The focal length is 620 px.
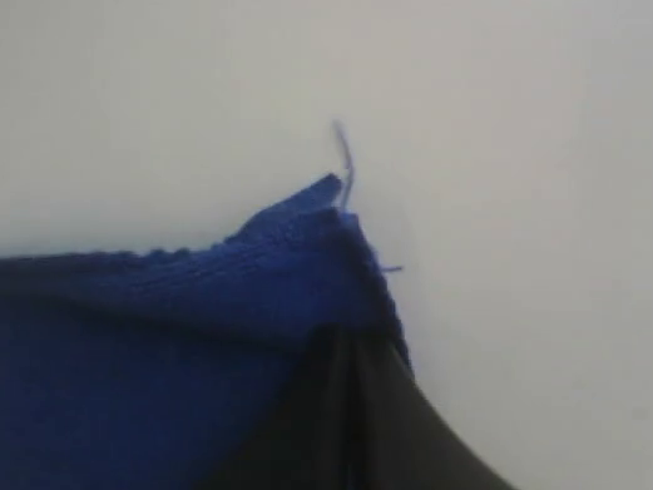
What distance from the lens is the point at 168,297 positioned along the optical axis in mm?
114

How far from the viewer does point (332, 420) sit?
85 millimetres

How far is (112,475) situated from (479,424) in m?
0.07

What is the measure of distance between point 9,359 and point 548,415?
0.10 metres

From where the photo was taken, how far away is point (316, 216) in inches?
4.47

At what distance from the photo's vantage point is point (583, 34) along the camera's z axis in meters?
0.11

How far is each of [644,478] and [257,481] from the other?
88 mm

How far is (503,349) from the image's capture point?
0.393ft

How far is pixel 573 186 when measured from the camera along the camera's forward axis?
116 mm

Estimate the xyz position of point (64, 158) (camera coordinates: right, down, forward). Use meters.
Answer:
(-0.050, -0.017, 0.120)

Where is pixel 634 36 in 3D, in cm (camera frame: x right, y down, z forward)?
(5.7, -3.9, 11.2)

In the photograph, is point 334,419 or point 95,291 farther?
point 95,291

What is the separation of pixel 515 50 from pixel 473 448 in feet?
0.25

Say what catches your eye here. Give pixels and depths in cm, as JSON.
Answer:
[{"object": "slightly bunched towel", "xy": [102, 365], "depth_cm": 11.8}]

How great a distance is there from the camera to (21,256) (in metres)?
0.12

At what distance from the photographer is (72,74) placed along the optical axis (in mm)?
118

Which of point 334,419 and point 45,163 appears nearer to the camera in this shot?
point 334,419
